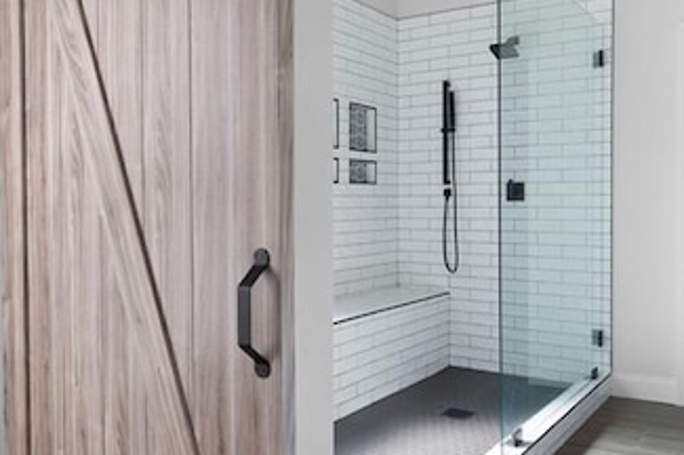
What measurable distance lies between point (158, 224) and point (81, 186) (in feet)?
0.95

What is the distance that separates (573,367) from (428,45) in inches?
90.6

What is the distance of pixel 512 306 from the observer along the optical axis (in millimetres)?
3099

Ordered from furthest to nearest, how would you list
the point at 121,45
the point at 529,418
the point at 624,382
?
the point at 624,382 > the point at 529,418 > the point at 121,45

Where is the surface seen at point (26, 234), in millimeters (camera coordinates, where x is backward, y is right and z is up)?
(-1832, -794, -17)

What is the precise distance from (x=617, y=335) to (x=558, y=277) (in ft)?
2.75

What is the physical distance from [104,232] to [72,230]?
0.13 m

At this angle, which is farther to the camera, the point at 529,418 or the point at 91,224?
the point at 529,418

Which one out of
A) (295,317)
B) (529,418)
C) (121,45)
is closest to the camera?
(295,317)

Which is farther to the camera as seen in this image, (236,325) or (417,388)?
(417,388)

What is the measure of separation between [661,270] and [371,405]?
1.76 m

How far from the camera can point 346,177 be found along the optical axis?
4.29 meters

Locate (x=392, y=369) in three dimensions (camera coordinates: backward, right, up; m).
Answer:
(-3.99, 0.30, -0.81)

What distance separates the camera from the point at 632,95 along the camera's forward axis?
3.77 meters

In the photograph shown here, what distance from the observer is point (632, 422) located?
3461 mm

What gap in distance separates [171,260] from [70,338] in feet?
1.41

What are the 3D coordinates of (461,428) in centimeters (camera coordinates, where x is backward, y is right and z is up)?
(-338, 59, -98)

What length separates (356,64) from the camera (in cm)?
435

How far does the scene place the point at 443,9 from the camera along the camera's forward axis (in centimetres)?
450

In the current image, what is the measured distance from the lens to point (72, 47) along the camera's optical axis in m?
1.65

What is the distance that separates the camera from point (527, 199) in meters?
3.12

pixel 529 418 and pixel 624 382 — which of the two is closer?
pixel 529 418

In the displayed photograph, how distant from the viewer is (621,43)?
3786 mm
